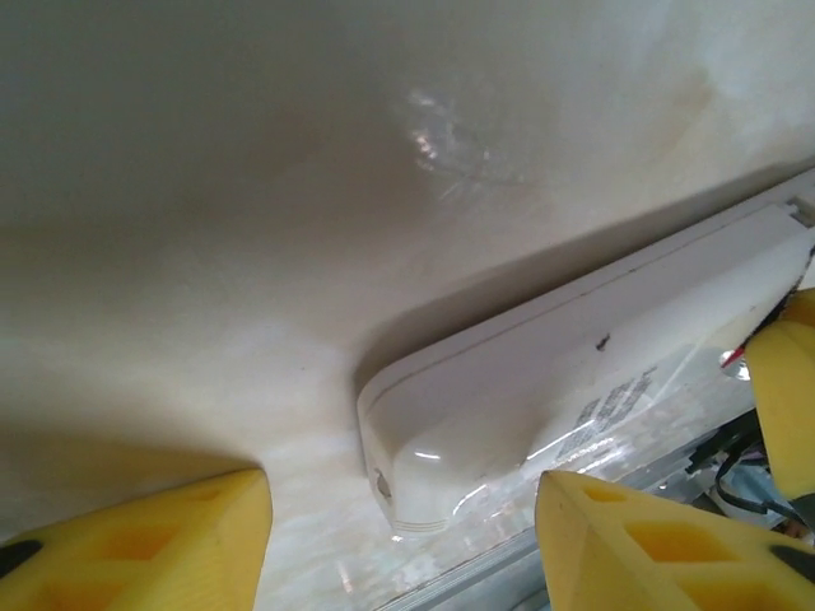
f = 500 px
(1) The wider white casing within 2.2 centimetres of the fingers' ends? Return a boolean.
Solution: false
